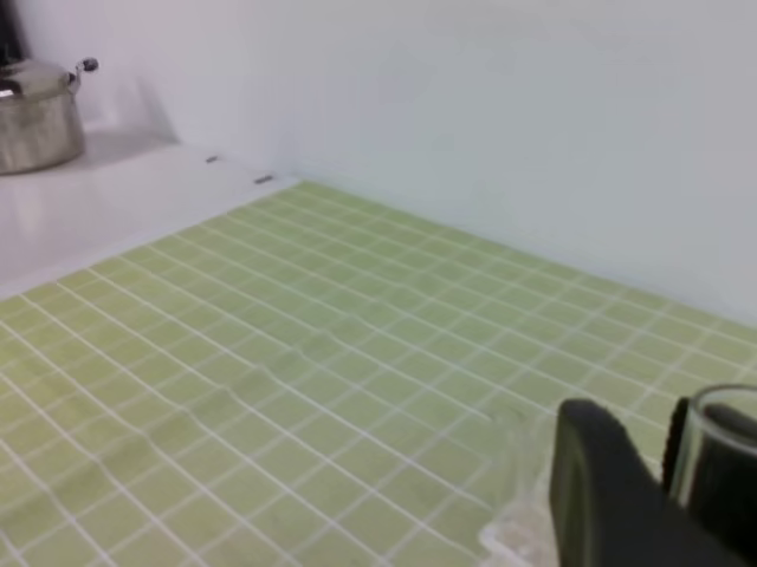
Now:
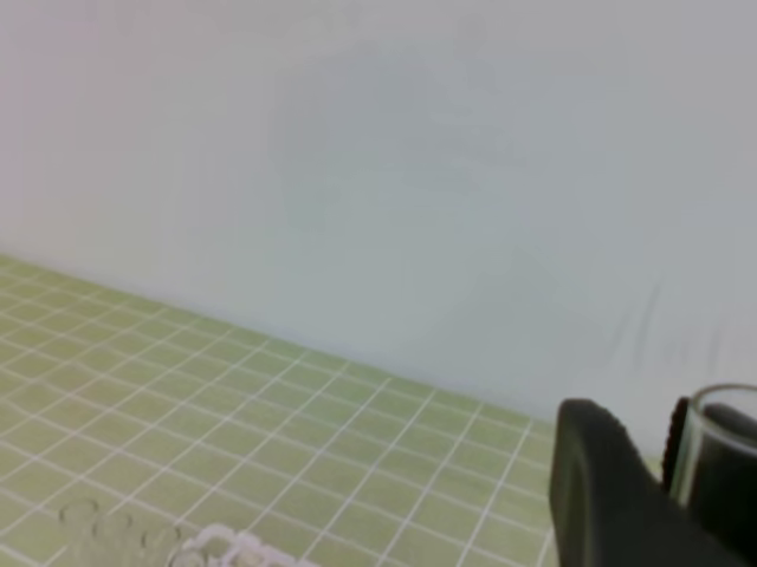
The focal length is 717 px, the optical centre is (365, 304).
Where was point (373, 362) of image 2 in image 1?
[698, 303]
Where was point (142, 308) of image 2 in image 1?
[455, 239]
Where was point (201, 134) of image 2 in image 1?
[532, 67]
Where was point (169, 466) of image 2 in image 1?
[505, 385]
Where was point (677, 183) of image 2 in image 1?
out of view
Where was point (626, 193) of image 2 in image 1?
out of view
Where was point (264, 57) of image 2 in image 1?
out of view
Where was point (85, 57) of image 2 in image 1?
out of view
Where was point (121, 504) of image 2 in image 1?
[467, 415]
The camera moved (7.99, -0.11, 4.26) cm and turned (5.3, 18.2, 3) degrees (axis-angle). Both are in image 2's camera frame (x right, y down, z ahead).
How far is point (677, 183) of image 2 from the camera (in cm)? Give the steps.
Same point in image 1: out of view, so can't triangulate
Depth ~ 53.8 cm
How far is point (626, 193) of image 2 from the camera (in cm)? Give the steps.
Same point in image 1: out of view, so can't triangulate
Depth ~ 55.7 cm
